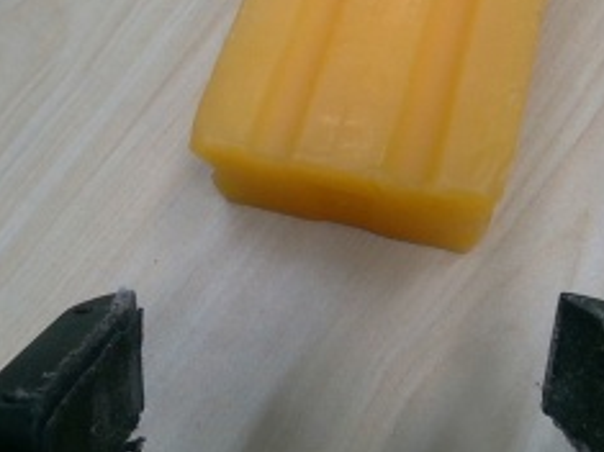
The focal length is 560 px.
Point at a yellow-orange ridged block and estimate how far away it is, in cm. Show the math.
Location: (358, 124)
Edges: (218, 58), (520, 120)
Span in pixels = √((520 − 218)² + (120 − 58)²) = 308 px
Physical span ≈ 6.9 cm
Depth = focal length × physical span ÷ span in pixels = 560 × 6.9 ÷ 308 = 12.5 cm
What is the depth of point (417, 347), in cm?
13.5
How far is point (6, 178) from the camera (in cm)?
16.7
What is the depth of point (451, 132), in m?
0.118
